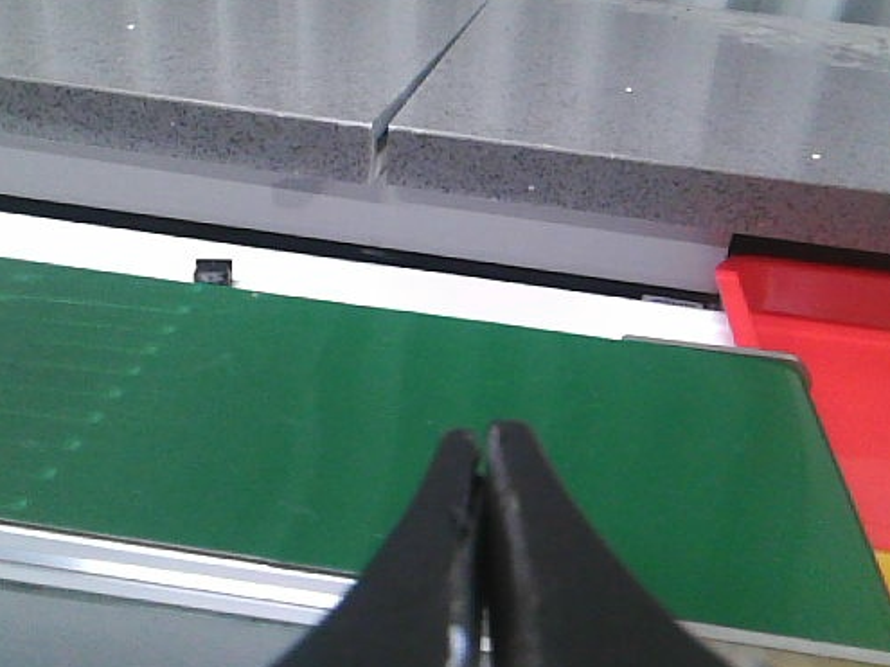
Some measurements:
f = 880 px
Query: What lateral correction lines the TCP up with the green conveyor belt? Use a full sentence.
Result: To line the gripper up with the green conveyor belt, it needs to move 5.1 inches to the left.
Query: fingertips to the green conveyor belt, forward component along the gripper's axis only? Use a full sentence.
Result: The along-axis distance from the fingertips to the green conveyor belt works out to 6.7 inches.
